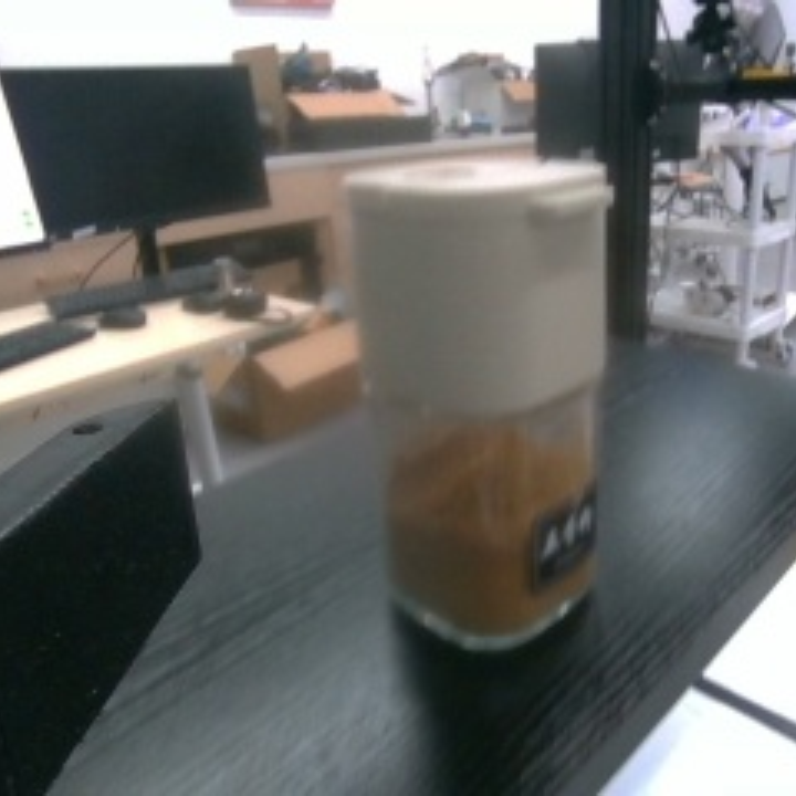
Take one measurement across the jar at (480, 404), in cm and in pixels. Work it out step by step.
Actual size: about 5.9 cm
Opposite edges: (373, 404), (595, 404)
Apparent size = 595 - 373 = 222 px
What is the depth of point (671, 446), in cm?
31.8
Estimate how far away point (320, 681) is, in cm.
19.7
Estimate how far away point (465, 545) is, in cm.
19.0
